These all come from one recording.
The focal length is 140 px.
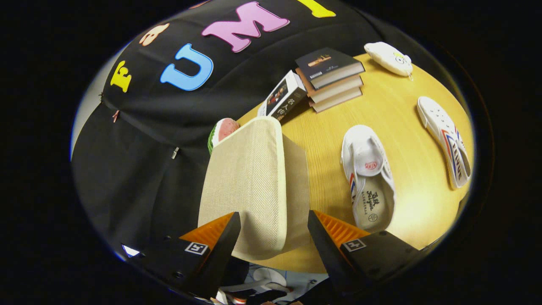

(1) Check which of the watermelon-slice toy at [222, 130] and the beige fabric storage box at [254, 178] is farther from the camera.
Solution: I'd go with the watermelon-slice toy.
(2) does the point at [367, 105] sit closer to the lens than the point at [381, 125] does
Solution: No.
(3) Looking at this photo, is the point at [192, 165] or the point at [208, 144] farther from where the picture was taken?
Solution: The farther one is the point at [192, 165].
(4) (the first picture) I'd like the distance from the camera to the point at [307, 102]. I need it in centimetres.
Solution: It's about 46.7 cm away.
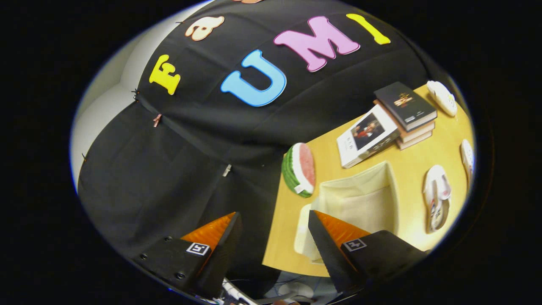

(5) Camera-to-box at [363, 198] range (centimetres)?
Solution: It's 38.5 cm away.
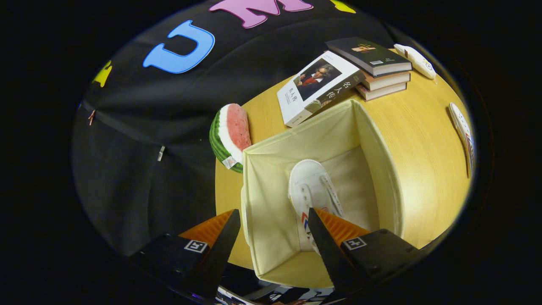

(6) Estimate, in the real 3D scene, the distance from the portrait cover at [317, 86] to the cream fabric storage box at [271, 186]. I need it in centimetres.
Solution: roughly 30.2 cm
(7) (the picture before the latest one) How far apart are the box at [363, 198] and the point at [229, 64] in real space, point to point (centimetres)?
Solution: Roughly 90.1 cm.
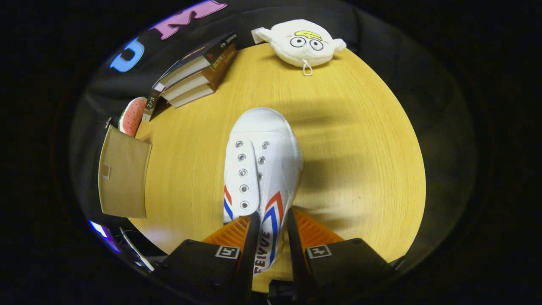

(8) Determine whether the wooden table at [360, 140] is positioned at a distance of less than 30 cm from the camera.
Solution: Yes.
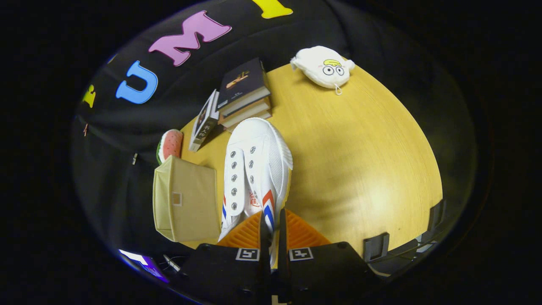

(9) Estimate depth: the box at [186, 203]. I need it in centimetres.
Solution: 29.9 cm.
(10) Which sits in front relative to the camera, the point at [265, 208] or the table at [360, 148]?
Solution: That's the point at [265, 208].
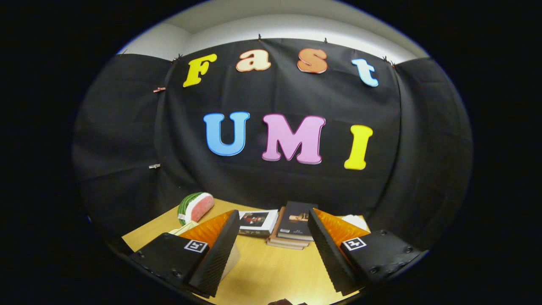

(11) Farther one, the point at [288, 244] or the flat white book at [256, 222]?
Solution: The flat white book at [256, 222] is farther.
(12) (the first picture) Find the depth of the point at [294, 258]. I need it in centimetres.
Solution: About 26.2 cm.
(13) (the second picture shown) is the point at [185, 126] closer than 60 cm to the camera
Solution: No.
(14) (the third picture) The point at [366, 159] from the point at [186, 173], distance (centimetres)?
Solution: I'd say 96.2 cm.
